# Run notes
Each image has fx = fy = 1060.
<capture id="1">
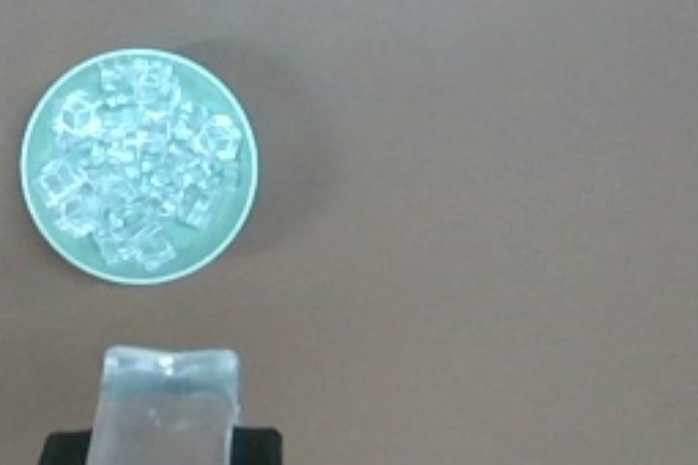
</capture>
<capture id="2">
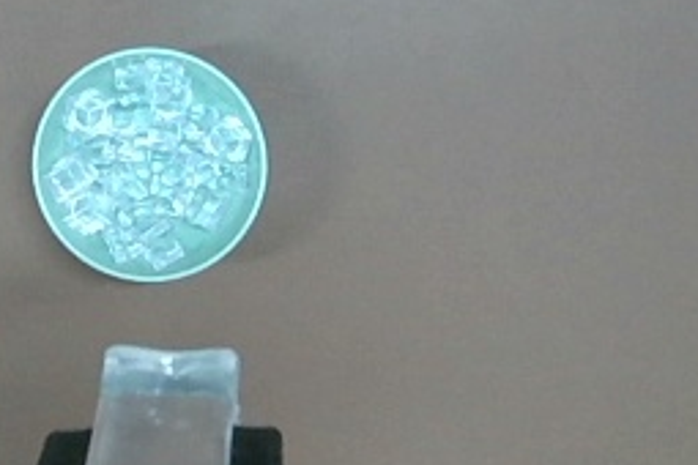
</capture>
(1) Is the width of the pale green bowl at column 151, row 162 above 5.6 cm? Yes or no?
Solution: yes
